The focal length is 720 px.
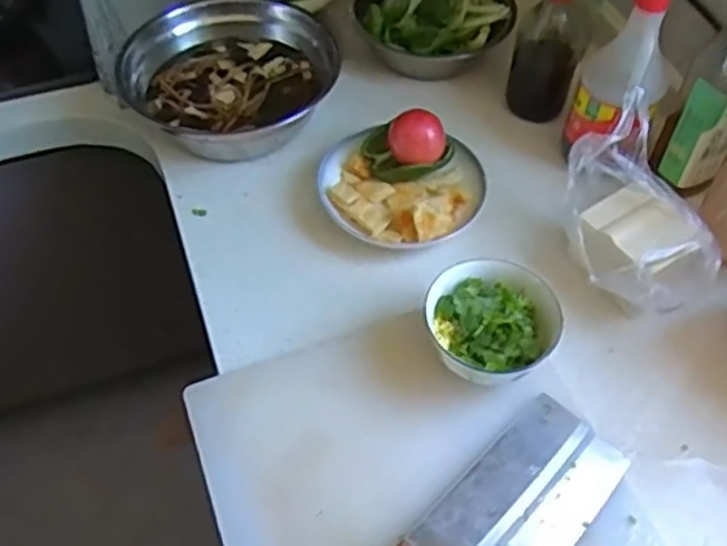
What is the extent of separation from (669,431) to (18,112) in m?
0.85

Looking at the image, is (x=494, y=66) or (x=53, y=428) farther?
(x=53, y=428)

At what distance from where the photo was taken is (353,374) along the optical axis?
2.120 feet

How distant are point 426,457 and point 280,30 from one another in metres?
0.51

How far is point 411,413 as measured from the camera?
0.63 m

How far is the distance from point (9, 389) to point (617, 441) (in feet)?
4.13

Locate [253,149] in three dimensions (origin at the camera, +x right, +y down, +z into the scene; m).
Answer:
(-0.126, -0.141, 0.825)

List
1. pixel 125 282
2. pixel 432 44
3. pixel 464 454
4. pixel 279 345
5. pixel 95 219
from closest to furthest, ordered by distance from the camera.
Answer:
pixel 464 454, pixel 279 345, pixel 432 44, pixel 95 219, pixel 125 282

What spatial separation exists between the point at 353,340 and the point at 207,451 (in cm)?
16.2

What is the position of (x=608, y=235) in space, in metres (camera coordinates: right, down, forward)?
(0.229, -0.035, 0.677)

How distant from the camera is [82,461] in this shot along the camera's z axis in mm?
1443

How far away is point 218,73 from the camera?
877 millimetres

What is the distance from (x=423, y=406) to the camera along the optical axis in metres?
0.63

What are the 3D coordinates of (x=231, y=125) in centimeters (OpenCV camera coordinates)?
(-15.0, -16.8, 82.0)

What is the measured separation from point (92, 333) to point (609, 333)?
1089mm

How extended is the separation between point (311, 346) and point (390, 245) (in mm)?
138

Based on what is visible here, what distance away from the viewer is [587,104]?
76.2 cm

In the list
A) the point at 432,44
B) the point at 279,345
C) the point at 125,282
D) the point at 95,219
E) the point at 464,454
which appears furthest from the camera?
the point at 125,282

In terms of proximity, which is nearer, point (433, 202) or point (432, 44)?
point (433, 202)

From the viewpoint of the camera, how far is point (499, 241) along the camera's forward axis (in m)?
0.75

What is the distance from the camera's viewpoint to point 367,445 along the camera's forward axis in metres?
0.61

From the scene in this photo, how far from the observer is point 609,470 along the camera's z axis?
598mm

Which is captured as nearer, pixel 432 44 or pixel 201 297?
pixel 201 297
